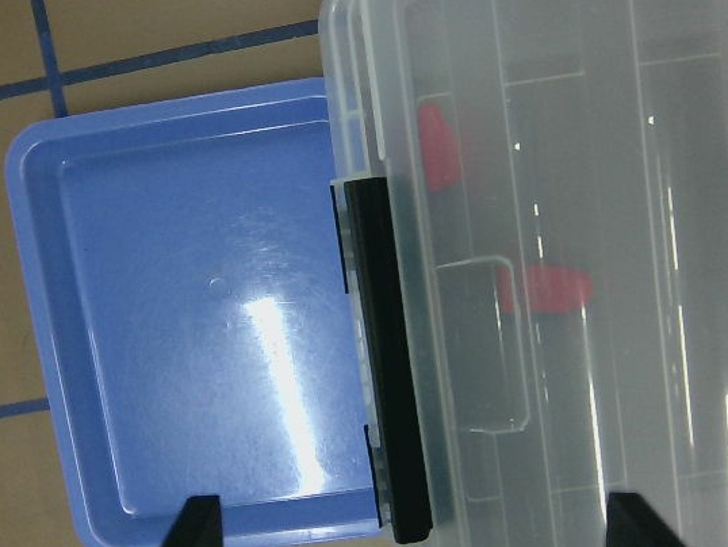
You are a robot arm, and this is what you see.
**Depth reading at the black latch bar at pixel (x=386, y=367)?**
30.1 cm

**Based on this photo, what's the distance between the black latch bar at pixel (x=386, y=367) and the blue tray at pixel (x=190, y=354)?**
23.3 cm

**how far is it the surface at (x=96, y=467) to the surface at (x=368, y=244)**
32.6 cm

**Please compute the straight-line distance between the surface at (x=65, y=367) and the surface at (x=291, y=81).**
26.9 cm

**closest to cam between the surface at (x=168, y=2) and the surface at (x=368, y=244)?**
the surface at (x=368, y=244)

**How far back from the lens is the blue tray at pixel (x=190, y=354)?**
48.3 cm

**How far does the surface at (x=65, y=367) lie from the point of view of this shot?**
46.9 cm

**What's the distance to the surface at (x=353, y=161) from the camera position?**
29.7 cm

